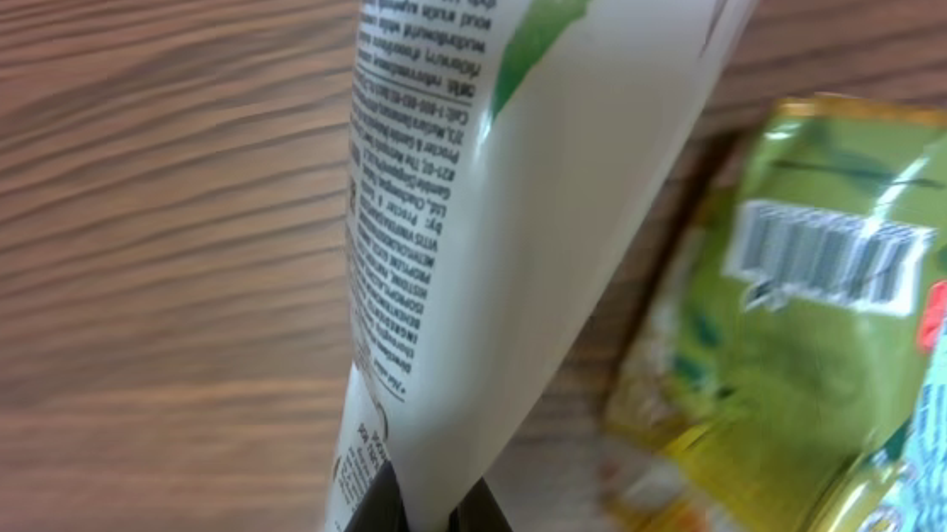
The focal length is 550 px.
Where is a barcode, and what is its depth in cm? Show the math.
Pixel: (813, 254)
Edge pixels: (820, 302), (834, 213)
Size in pixels = sqrt((834 - 820)**2 + (302 - 213)**2) = 90 px
Real size ~ 2.1 cm
Depth = focal length * real size / size in pixels = 550 * 2.1 / 90 = 12.8 cm
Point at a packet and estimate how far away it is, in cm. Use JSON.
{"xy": [760, 405], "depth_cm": 13.7}
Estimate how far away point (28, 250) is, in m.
0.209
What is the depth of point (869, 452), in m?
0.124
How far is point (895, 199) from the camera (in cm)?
11.9
